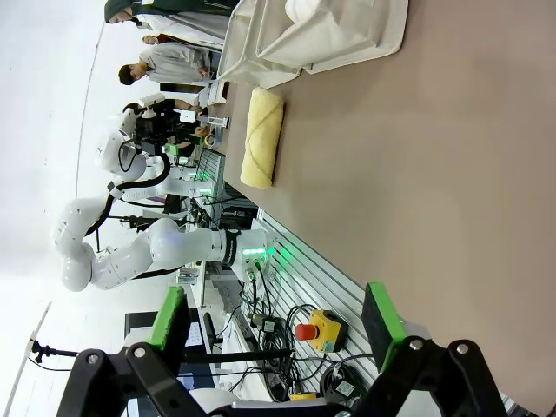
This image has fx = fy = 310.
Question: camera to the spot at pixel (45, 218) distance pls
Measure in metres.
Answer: 4.491

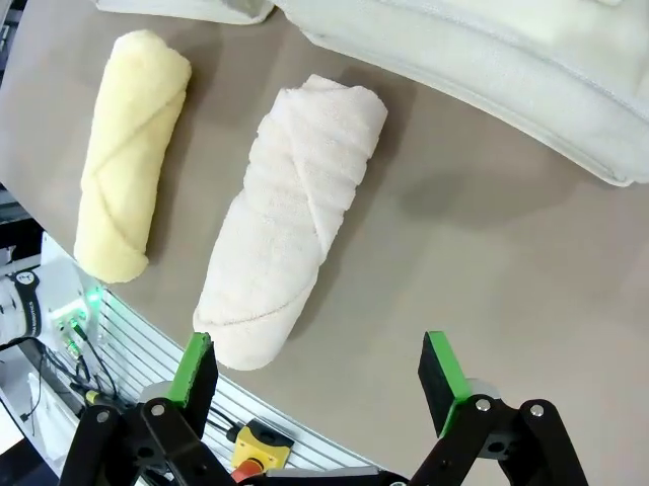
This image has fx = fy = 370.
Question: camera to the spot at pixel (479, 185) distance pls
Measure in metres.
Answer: 0.241

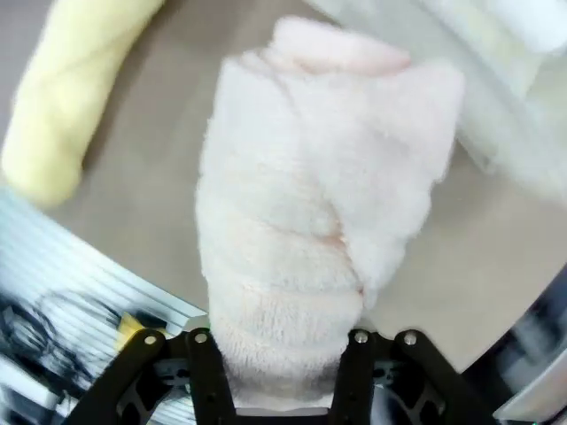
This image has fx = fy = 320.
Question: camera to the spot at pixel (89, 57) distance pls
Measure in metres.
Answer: 0.172

